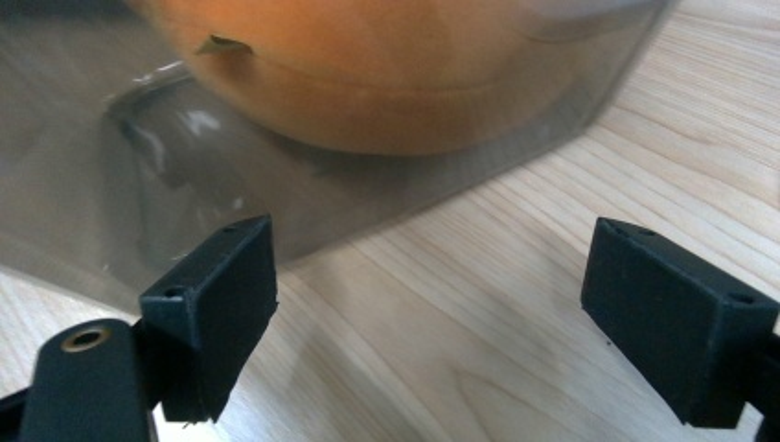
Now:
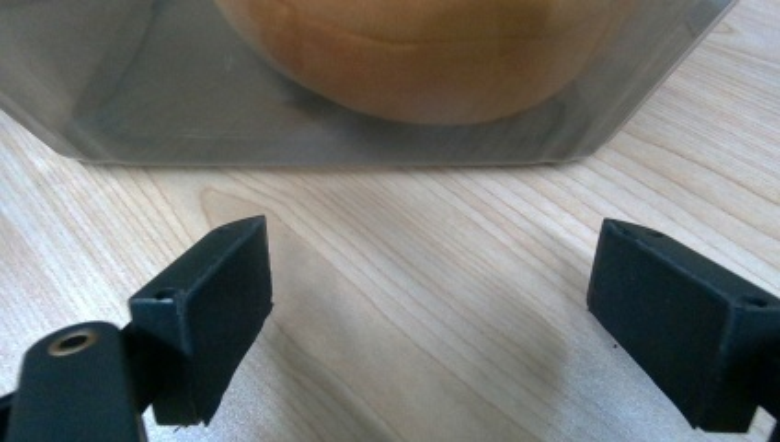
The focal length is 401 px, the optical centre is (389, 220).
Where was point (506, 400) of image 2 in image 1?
[431, 292]
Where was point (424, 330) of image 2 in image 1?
[369, 243]
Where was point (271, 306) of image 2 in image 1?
on the gripper
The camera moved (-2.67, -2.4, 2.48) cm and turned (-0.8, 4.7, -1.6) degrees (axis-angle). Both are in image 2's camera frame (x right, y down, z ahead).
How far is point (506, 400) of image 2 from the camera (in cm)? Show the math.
Same point in image 1: (431, 292)
Lens distortion: small
Corrected for the turn = (431, 292) rotated by (0.8, -4.7, 1.6) degrees = (396, 287)
Shift in y = 287 - 400 = -113 px
Pixels from centre = 287 - 220 = 67 px
Depth = (focal length × move down - pixels from centre × move ahead) / shift = (401 × (-2.4) - 67 × 2.48) / (-113) = (-962.4 - 166.16) / (-113) = -1128.56 / (-113) = 10.0 cm
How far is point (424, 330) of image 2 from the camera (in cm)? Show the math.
Same point in image 1: (369, 243)
Lens distortion: small
Corrected for the turn = (369, 243) rotated by (0.8, -4.7, 1.6) degrees = (335, 237)
Shift in y = 237 - 330 = -93 px
Pixels from centre = 237 - 220 = 17 px
Depth = (focal length × move down - pixels from centre × move ahead) / shift = (401 × (-2.4) - 17 × 2.48) / (-93) = (-962.4 - 42.16) / (-93) = -1004.56 / (-93) = 10.8 cm
